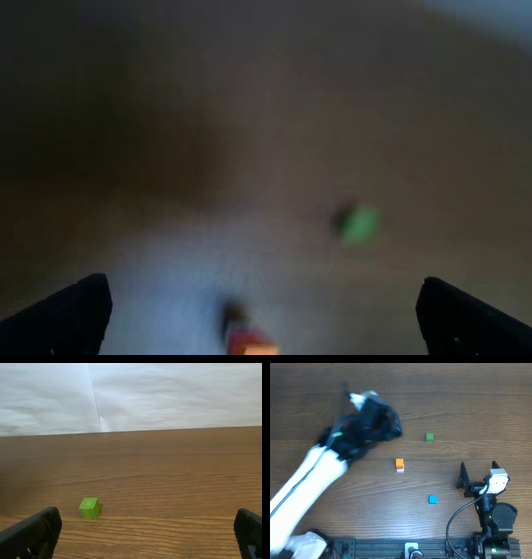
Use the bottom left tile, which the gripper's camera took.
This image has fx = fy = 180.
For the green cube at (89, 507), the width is 3.7 cm.
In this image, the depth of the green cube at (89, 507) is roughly 30.8 cm.
